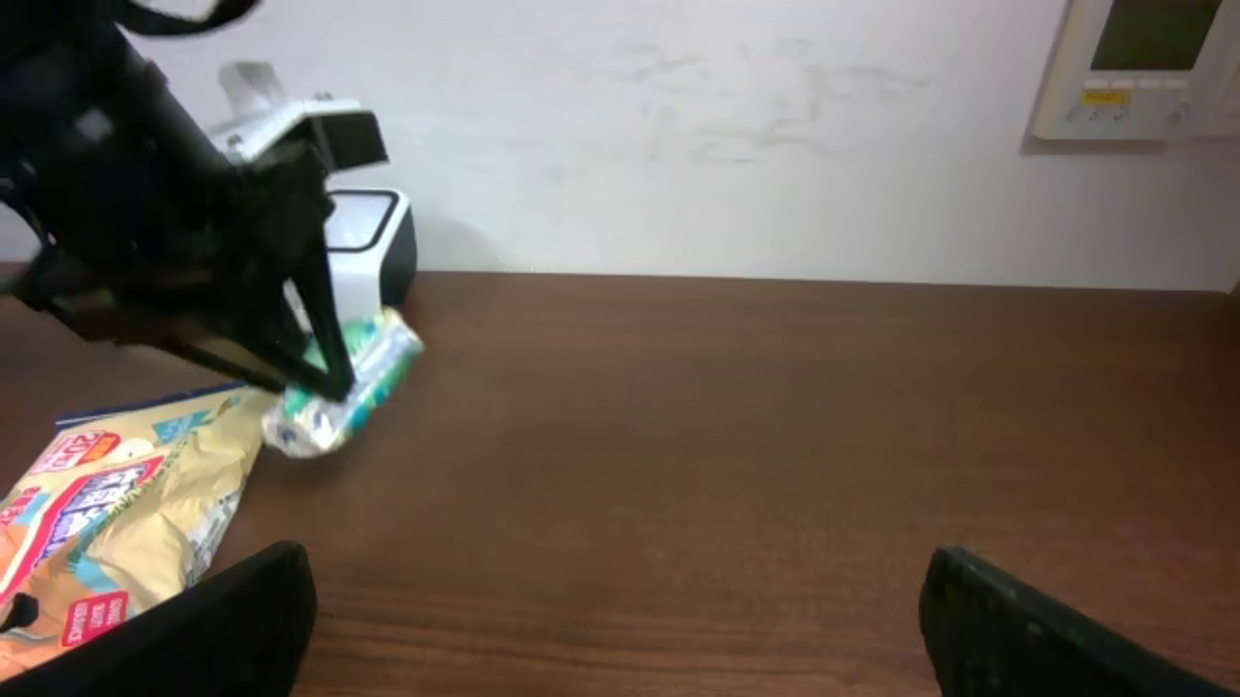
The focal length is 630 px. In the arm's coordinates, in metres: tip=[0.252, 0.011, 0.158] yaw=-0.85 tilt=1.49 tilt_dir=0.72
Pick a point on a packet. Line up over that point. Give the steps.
Packet: pixel (347, 403)
Spot straight below the gripper: below the image
Error right in the image ≈ -0.120 m
Error up in the image ≈ 0.168 m
Image right, in the arm's axes = (cos(yaw), sin(yaw)) = (cos(-0.85), sin(-0.85)) = (0.660, -0.751)
Image up, in the arm's axes = (-sin(yaw), cos(yaw)) = (0.751, 0.660)
Move = error right × image right + error up × image up = -0.120 × (0.660, -0.751) + 0.168 × (0.751, 0.660) = (0.047, 0.201) m
Goal = tip + move = (0.252, 0.011) + (0.047, 0.201) = (0.299, 0.212) m
Distance to move = √(0.047² + 0.201²) = 0.206 m
Lined up already (within 0.02 m)? 0.206 ≥ 0.02, so no
